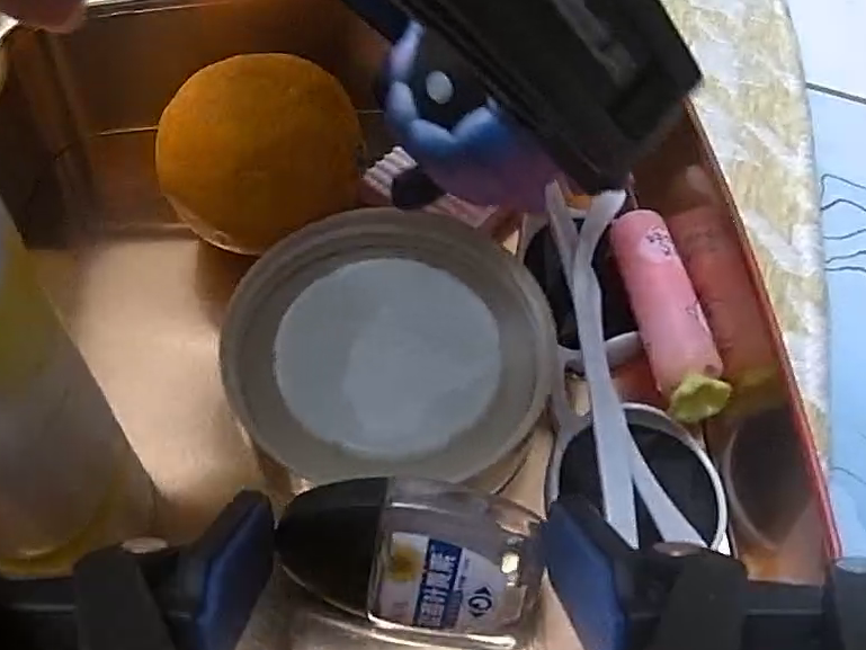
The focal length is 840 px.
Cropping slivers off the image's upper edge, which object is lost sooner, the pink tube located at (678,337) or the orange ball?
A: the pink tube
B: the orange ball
B

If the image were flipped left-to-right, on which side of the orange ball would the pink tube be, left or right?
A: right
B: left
B

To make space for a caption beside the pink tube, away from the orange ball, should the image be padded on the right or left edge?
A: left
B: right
B

